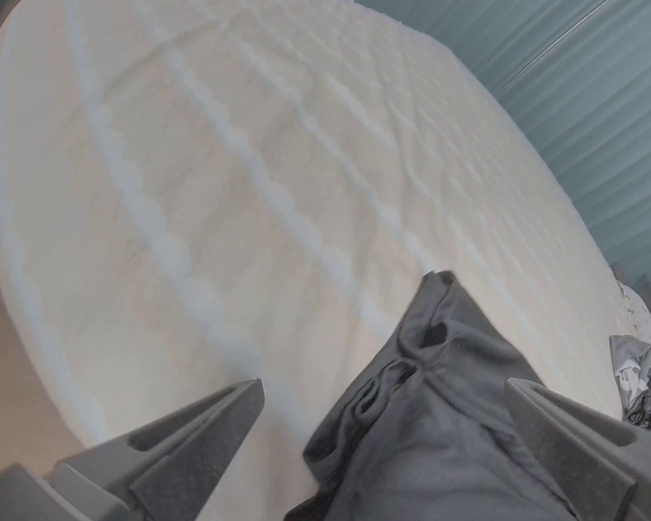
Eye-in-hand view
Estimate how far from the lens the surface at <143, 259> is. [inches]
That's 4.8 in.
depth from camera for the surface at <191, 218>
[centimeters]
14.2 cm or so.
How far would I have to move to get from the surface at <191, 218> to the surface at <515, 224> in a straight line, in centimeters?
That's roughly 43.5 cm.
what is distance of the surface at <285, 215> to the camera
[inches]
Looks like 6.7 in.
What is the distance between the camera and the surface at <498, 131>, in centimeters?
The surface at <498, 131> sits about 60.5 cm away.
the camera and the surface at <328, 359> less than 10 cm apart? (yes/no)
no
